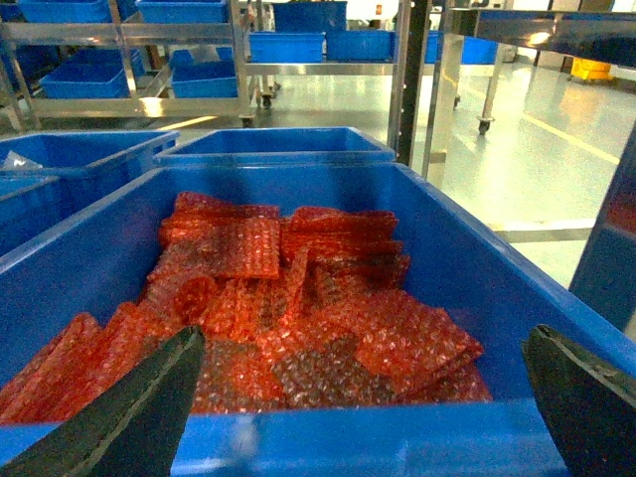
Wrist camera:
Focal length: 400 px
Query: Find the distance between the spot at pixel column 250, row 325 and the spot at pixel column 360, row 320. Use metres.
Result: The distance is about 0.097 m.
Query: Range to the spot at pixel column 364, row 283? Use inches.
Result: Looks like 18.2 in.
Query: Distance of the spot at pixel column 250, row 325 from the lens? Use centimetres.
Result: 34.4 cm from the camera.
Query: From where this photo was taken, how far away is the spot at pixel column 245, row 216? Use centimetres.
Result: Approximately 53.1 cm.
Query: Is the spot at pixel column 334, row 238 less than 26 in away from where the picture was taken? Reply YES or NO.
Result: YES.
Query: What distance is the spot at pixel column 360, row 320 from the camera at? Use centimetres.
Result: Roughly 31.2 cm from the viewpoint.
